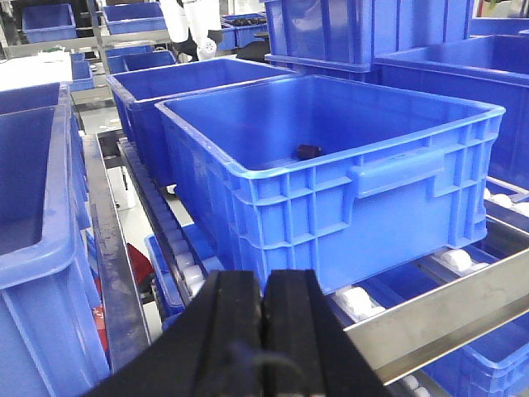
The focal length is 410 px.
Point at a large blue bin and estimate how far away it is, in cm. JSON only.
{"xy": [289, 215], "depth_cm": 36.3}
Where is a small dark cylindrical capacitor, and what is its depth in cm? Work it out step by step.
Pixel: (310, 150)
Edge pixels: (296, 152), (321, 152)
Apparent span = 321 - 296 = 25 px
Actual span ~ 4.9 cm
Distance from the camera = focal length * actual span / apparent span = 410 * 4.9 / 25 = 80.4 cm
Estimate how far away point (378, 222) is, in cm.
42.4
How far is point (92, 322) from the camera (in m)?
0.294
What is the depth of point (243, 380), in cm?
7.6
